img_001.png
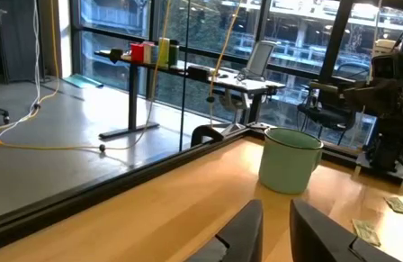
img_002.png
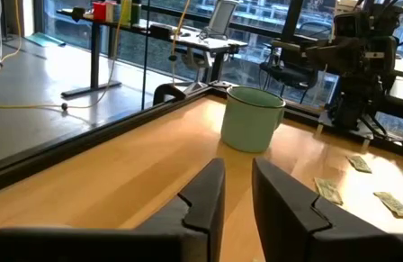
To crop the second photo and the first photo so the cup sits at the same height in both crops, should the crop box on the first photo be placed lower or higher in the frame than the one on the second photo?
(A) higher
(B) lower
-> B
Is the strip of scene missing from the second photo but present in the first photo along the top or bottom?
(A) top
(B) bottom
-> A
